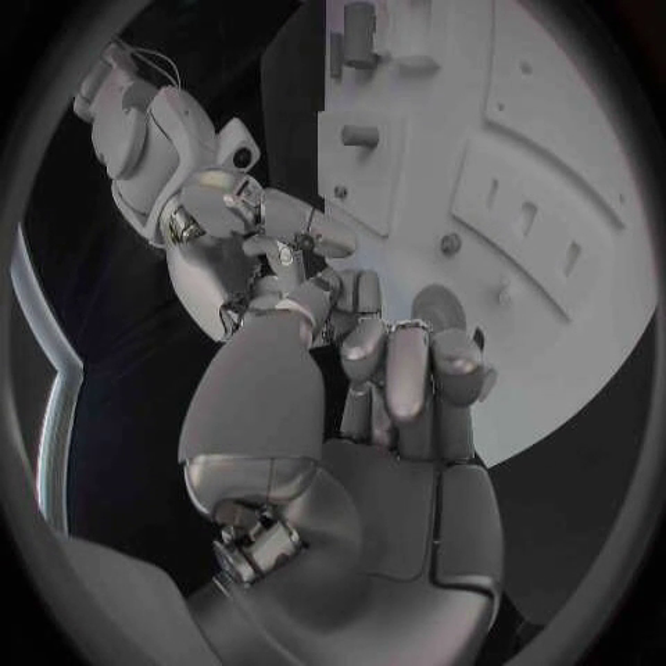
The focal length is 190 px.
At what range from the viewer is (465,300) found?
0.147 m

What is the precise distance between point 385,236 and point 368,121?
0.105m

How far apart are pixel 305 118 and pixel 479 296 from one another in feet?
1.120

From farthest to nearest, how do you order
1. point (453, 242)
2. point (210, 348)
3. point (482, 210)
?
point (210, 348) > point (453, 242) > point (482, 210)

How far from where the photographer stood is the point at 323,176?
246mm

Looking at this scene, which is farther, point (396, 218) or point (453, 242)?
point (396, 218)

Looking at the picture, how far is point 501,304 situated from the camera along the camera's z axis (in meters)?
0.116

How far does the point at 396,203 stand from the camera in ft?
0.581

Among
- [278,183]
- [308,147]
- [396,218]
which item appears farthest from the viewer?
[278,183]

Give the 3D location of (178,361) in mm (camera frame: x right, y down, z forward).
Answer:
(-843, 133, 793)

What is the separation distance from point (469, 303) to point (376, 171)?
138 millimetres

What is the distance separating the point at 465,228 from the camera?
0.126 m

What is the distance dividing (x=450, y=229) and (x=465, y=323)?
7.0cm

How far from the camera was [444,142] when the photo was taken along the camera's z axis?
0.110 meters

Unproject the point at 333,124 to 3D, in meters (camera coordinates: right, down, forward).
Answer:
(-0.004, -0.210, 0.187)

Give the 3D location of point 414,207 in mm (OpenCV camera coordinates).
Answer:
(75, -96, 162)

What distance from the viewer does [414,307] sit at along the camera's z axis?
0.623 ft

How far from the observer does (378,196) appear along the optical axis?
0.181 meters

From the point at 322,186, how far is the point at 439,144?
18.6cm

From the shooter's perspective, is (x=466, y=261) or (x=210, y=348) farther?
(x=210, y=348)

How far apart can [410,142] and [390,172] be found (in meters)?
0.031

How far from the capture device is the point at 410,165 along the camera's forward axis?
146 millimetres

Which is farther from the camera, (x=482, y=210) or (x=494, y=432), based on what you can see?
(x=494, y=432)
